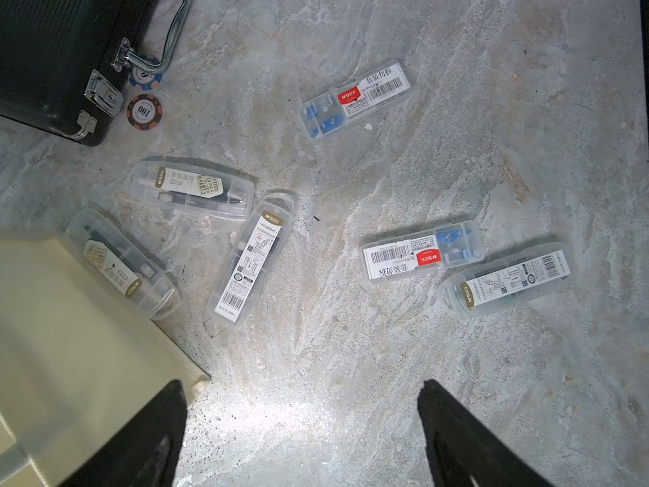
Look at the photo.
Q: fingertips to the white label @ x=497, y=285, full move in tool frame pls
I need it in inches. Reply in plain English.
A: The TCP reaches the white label @ x=497, y=285 after a tool-frame translation of 8.3 inches right, 3.1 inches down and 7.0 inches forward.
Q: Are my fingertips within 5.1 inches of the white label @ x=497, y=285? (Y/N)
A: N
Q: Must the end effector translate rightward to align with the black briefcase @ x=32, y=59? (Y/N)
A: N
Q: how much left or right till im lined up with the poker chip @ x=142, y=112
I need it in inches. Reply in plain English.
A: Laterally, the poker chip @ x=142, y=112 lies away from the gripper tips by 7.2 inches left.
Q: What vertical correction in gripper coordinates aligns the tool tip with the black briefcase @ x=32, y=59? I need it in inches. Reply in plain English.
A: The up/down move of the end effector in its own frame that lines it up with the black briefcase @ x=32, y=59 is 4.6 inches up.
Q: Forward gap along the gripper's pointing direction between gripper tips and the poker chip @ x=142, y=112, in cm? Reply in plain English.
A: Looking down the gripper's axis, the fingertips are behind the poker chip @ x=142, y=112 by 28.6 centimeters.
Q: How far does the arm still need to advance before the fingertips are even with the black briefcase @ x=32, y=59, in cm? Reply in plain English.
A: Depth-wise, along the approach, the black briefcase @ x=32, y=59 lies in front of the fingers by 24.1 centimeters.
